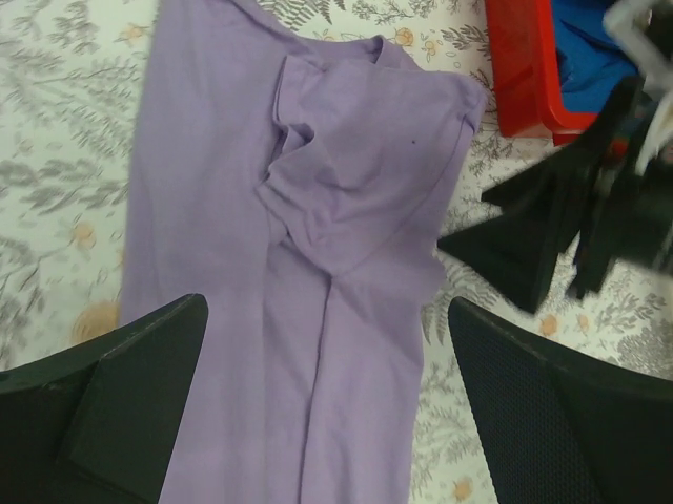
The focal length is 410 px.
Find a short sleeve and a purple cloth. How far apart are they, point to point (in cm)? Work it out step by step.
Short sleeve: pixel (374, 133), depth ~ 35.3 cm
Purple cloth: pixel (296, 167), depth ~ 32.4 cm
Difference across the image ~ 7.4 cm
Depth difference = 35.3 - 32.4 = 2.9 cm
Distance = sqrt(difference across the image**2 + depth difference**2) = sqrt(7.4**2 + 2.9**2) = 7.9 cm
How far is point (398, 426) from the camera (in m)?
0.34
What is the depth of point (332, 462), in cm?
32.6
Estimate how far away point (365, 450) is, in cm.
33.5
